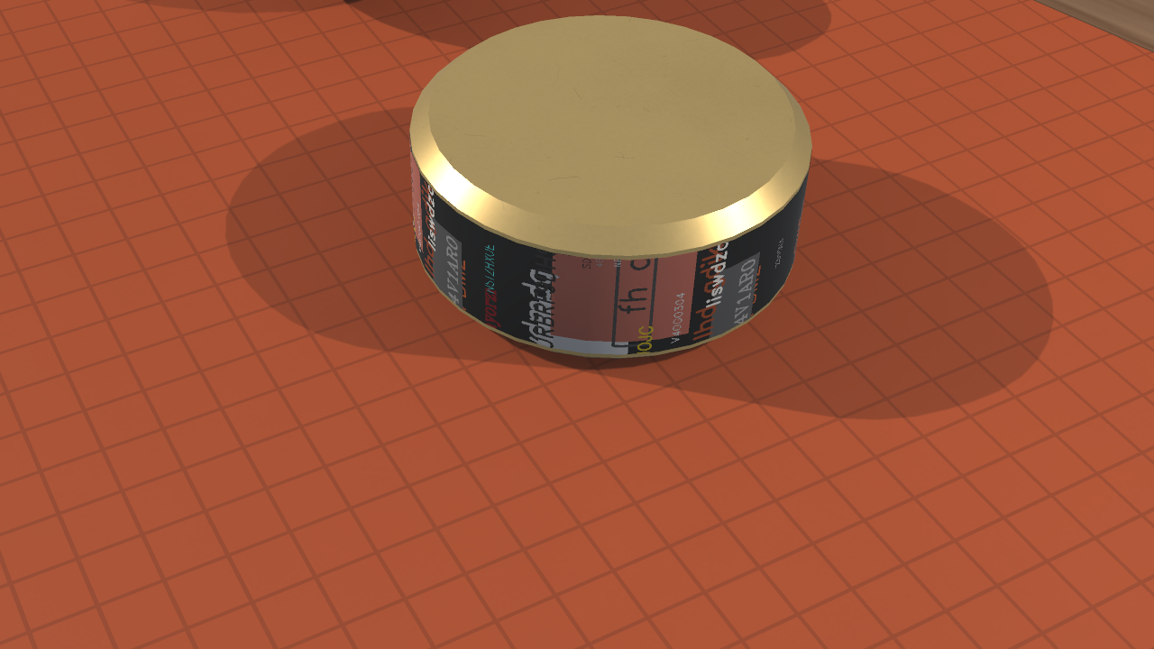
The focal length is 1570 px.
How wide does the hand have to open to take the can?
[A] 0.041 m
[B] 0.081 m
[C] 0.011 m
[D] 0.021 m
[B]
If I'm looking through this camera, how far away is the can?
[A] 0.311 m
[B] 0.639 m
[A]
